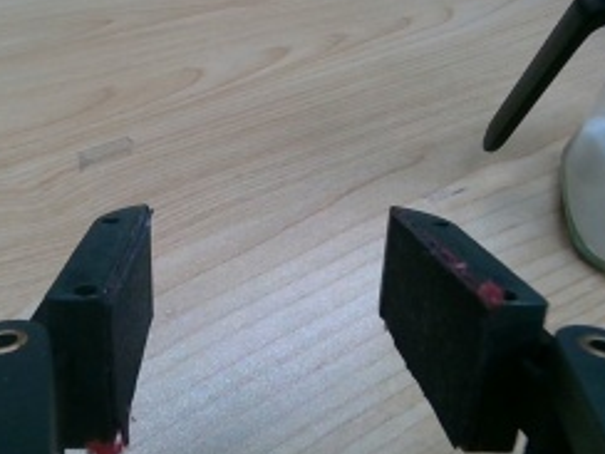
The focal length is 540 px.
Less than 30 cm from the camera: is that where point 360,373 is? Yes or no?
Yes
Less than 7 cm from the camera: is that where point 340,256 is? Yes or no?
No
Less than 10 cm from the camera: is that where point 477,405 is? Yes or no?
Yes
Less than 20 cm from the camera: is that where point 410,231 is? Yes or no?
Yes
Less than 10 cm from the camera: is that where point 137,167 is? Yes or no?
No
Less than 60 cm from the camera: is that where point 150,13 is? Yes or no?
Yes
